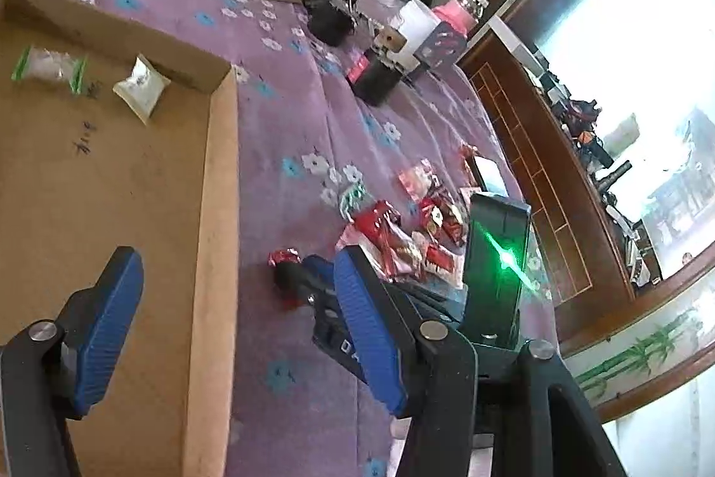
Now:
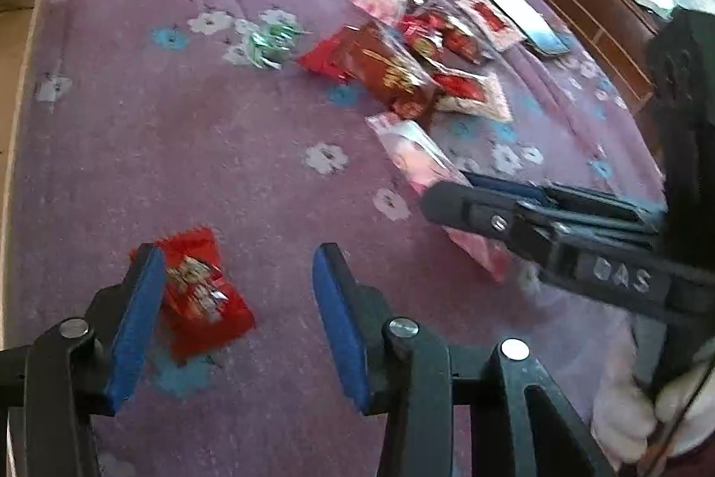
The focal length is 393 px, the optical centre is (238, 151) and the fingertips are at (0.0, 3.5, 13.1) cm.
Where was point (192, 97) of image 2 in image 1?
[300, 220]
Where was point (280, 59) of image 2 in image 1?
[355, 214]
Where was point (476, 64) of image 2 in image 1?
[456, 245]
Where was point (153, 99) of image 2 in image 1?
[279, 214]
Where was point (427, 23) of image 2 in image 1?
[436, 205]
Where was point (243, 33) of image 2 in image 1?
[334, 181]
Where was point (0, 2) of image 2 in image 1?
[182, 77]
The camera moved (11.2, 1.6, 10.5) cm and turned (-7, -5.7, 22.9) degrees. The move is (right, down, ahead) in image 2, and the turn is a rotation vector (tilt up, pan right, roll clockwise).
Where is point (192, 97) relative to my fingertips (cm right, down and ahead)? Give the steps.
In image 1: (300, 220)
Lens distortion: small
Corrected for the turn = (300, 220) rotated by (7, 5.7, -22.9) degrees = (352, 136)
Shift in x = 352 - 192 = 160 px
Pixels from centre = 352 - 238 = 114 px
Depth = (focal length · move right - pixels from centre · move ahead) / shift = (393 · 11.2 - 114 · 10.5) / 160 = (4401.6 - 1197) / 160 = 3204.6 / 160 = 20.0 cm
Right of the camera = (x - centre x) · depth / focal length = (192 - 238) · 20.0 / 393 = -2.3 cm
Down from the camera = (y - centre y) · depth / focal length = (97 - 151) · 20.0 / 393 = -2.7 cm
Offset = (right, down, depth) - fingertips = (-2.3, -2.7, 20.0) - (0.0, 3.5, 13.1) = (-2.3, -6.2, 6.9) cm
Would closing now pinch that exact spot? no
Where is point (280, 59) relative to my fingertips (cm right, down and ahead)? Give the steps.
In image 1: (355, 214)
Lens distortion: small
Corrected for the turn = (355, 214) rotated by (7, 5.7, -22.9) degrees = (404, 108)
Shift in x = 404 - 280 = 124 px
Pixels from centre = 404 - 238 = 166 px
Depth = (focal length · move right - pixels from centre · move ahead) / shift = (393 · 11.2 - 166 · 10.5) / 124 = (4401.6 - 1743) / 124 = 2658.6 / 124 = 21.4 cm
Right of the camera ≈ 2.3 cm
Down from the camera ≈ -5.2 cm
Offset = (right, down, depth) - fingertips = (2.3, -5.2, 21.4) - (0.0, 3.5, 13.1) = (2.3, -8.7, 8.3) cm
Would closing now pinch that exact spot? no
